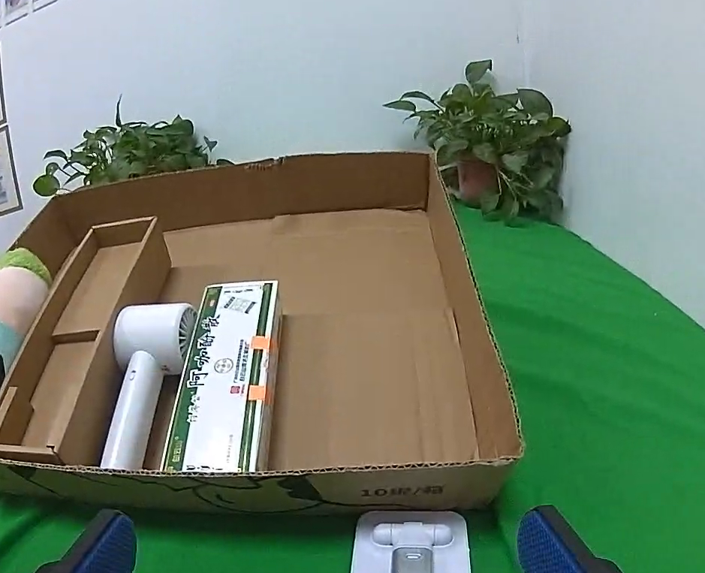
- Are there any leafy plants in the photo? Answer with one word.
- Yes
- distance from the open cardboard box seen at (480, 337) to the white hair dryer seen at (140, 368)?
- The segment joining the open cardboard box seen at (480, 337) and the white hair dryer seen at (140, 368) has a length of 0.242 metres.
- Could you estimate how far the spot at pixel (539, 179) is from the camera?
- Relative to the camera, the spot at pixel (539, 179) sits at a depth of 0.983 metres.
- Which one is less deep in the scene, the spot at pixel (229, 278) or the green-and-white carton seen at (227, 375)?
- Comparing how far the spot at pixel (229, 278) and the green-and-white carton seen at (227, 375) are from the camera, the nearer is the green-and-white carton seen at (227, 375).
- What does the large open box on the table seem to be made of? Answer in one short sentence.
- It seems to be made of brown corrugated cardboard.
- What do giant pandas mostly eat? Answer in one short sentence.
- Giant pandas mostly eat bamboo.
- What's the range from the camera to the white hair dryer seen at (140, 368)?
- The distance between the lens and the white hair dryer seen at (140, 368) is 0.310 metres.
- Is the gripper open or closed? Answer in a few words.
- It is open.
